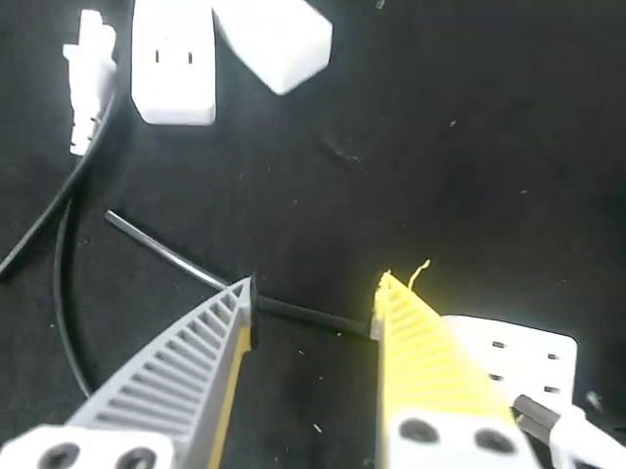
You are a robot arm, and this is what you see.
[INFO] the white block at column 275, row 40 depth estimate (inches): 7
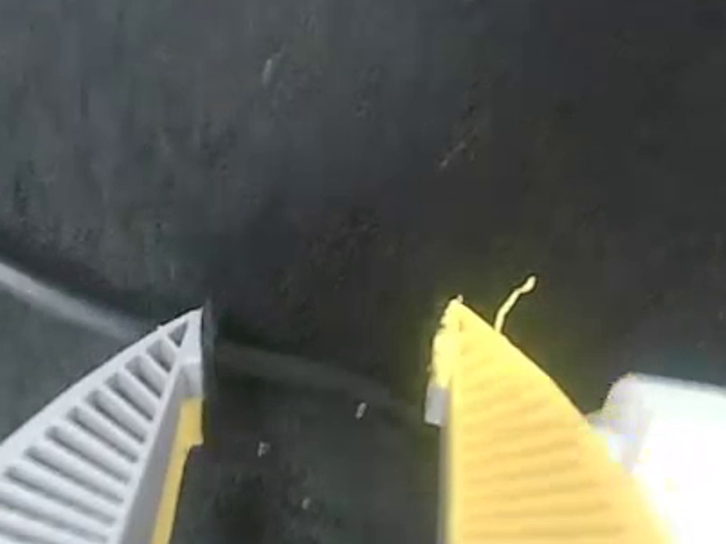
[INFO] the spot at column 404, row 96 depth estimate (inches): 5
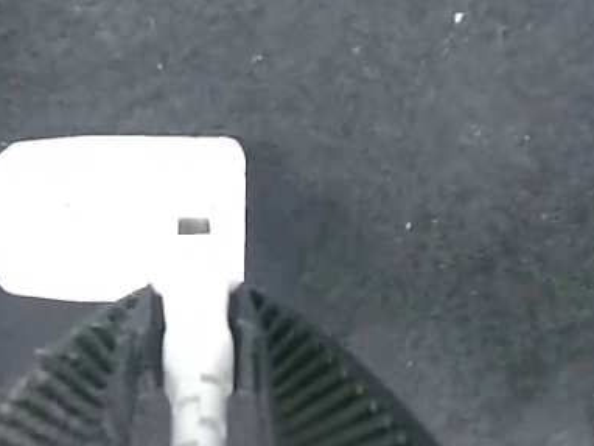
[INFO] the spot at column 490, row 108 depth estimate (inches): 5
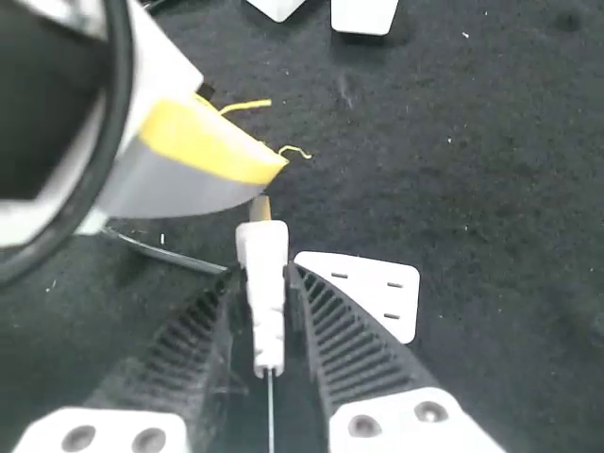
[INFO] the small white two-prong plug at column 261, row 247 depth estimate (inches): 5
